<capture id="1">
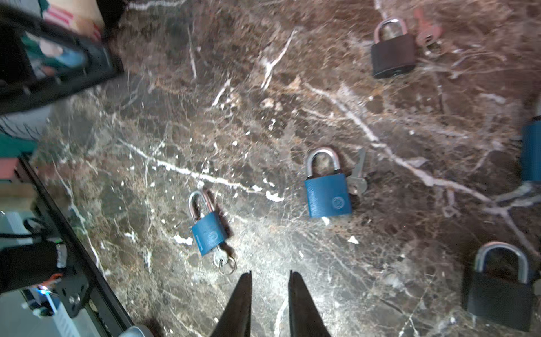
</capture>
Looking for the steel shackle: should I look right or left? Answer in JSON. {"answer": "right"}
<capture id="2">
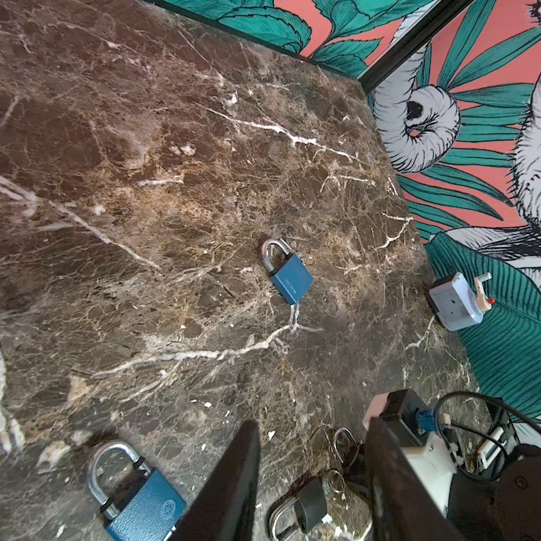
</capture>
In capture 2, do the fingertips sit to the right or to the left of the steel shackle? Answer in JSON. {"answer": "right"}
